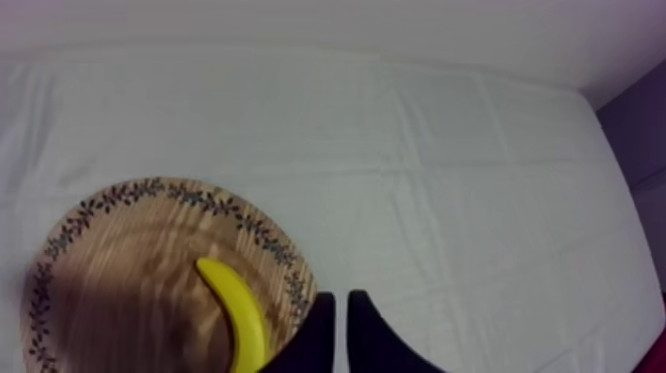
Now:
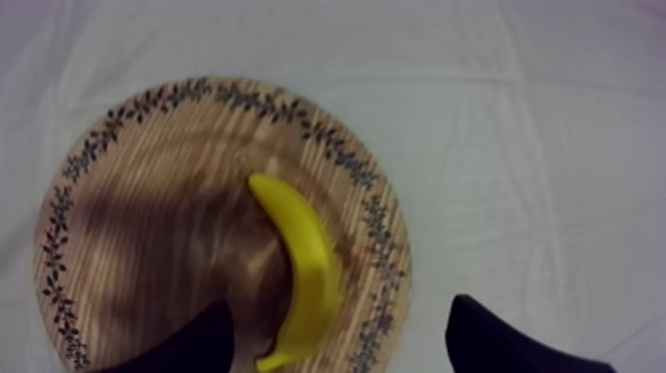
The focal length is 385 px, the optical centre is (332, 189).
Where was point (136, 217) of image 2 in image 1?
[107, 290]
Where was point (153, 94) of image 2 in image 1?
[117, 190]
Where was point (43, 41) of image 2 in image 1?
[20, 132]
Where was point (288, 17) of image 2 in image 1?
[224, 125]
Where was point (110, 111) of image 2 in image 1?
[82, 202]
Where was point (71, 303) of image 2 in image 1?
[54, 360]
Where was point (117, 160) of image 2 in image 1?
[90, 243]
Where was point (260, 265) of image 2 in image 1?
[208, 328]
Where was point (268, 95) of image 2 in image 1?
[208, 193]
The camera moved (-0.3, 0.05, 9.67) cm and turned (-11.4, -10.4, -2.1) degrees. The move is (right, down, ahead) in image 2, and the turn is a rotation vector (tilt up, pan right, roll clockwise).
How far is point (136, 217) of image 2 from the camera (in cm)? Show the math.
Match in image 1: (107, 290)
Lens distortion: too large to triangulate
Depth ≈ 30.7 cm
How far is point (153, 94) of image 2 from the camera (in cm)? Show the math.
Match in image 1: (117, 190)
Lens distortion: too large to triangulate
Depth ≈ 33.1 cm
